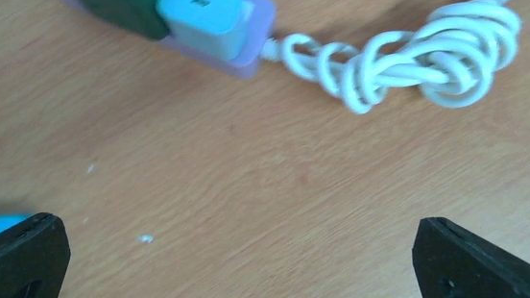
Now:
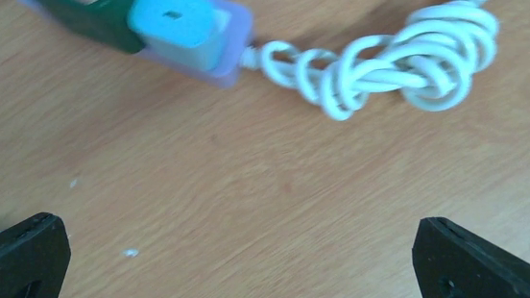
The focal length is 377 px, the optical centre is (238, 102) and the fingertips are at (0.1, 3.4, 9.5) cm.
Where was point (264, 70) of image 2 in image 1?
[285, 62]
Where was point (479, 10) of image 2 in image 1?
[502, 8]
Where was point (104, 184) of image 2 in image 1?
[120, 170]
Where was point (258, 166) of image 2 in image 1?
[276, 157]
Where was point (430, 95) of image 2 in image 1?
[451, 91]
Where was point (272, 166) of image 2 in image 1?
[289, 158]
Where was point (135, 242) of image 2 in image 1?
[151, 228]
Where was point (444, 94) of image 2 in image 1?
[465, 91]
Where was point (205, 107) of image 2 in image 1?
[224, 97]
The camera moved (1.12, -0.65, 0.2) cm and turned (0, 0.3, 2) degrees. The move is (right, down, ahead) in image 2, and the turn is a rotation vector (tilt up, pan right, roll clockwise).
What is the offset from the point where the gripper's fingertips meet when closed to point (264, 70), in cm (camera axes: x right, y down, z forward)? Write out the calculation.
Same point in image 1: (285, 62)
Lens distortion: small
With the camera's turn undone = (285, 62) rotated by (0, -0.3, -2) degrees = (282, 60)
Shift in x = 282 − 264 = 18 px
Pixels from centre = 282 − 238 = 44 px
Depth = (focal length × move right − pixels from centre × move ahead) ÷ shift = (377 × 1.12 − 44 × 0.2) ÷ 18 = (422.24 − 8.8) ÷ 18 = 413.44 ÷ 18 = 23.0 cm
Right of the camera = (x − centre x) × depth ÷ focal length = (264 − 238) × 23.0 ÷ 377 = 1.6 cm
Down from the camera = (y − centre y) × depth ÷ focal length = (70 − 102) × 23.0 ÷ 377 = -2.0 cm
From the fingertips = (right, down, depth) − fingertips = (1.6, -2.0, 23.0) − (0.1, 3.4, 9.5) = (1.5, -5.4, 13.5) cm
Between the fingers? no
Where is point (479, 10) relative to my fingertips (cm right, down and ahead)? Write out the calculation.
Same point in image 1: (502, 8)
Lens distortion: small
With the camera's turn undone = (502, 8) rotated by (0, -0.3, -2) degrees = (496, -1)
Shift in x = 496 − 479 = 17 px
Pixels from centre = 496 − 238 = 258 px
Depth = (focal length × move right − pixels from centre × move ahead) ÷ shift = (377 × 1.12 − 258 × 0.2) ÷ 17 = (422.24 − 51.6) ÷ 17 = 370.64 ÷ 17 = 21.8 cm
Right of the camera ≈ 14.1 cm
Down from the camera ≈ -5.4 cm
From the fingertips = (right, down, depth) − fingertips = (14.1, -5.4, 21.8) − (0.1, 3.4, 9.5) = (14.0, -8.8, 12.3) cm
Between the fingers? no
